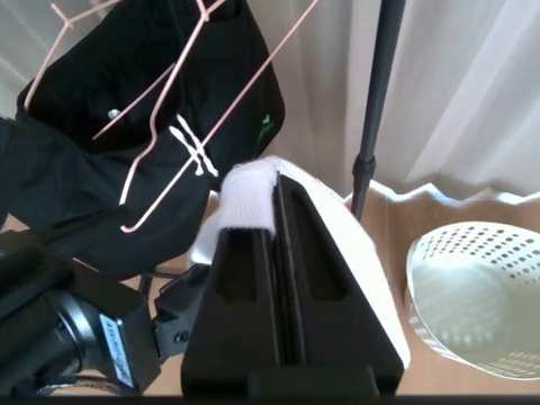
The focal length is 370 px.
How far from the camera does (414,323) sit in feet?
3.705

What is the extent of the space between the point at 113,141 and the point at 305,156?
28.40 inches

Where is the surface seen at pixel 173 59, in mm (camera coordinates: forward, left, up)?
(492, 132, 196)

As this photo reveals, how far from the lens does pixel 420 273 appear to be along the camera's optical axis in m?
1.275

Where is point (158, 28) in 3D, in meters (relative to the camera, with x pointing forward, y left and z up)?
(0.455, 0.143, 0.221)

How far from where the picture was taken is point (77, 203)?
1.684 ft

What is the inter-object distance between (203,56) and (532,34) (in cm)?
56.8

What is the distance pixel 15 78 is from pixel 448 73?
3.273ft

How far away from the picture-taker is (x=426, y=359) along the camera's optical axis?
120.8 cm

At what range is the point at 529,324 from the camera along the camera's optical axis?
1.105 meters

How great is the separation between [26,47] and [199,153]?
1.703 feet

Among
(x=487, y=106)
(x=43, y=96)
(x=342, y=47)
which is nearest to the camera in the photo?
(x=43, y=96)

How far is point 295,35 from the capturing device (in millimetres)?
703

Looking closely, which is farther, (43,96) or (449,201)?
(449,201)

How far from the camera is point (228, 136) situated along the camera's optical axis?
64.2 cm

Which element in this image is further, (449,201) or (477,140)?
(449,201)

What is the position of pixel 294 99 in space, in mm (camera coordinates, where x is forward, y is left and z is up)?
(886, -55, 247)

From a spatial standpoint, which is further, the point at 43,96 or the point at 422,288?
the point at 422,288

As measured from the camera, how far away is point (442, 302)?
4.062 ft

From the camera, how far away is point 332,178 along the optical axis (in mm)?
1218

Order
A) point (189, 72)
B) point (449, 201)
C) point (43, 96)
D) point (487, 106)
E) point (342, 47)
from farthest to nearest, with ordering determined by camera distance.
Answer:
point (449, 201) → point (487, 106) → point (342, 47) → point (189, 72) → point (43, 96)

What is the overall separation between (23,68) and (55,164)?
551mm

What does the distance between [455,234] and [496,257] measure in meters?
0.206
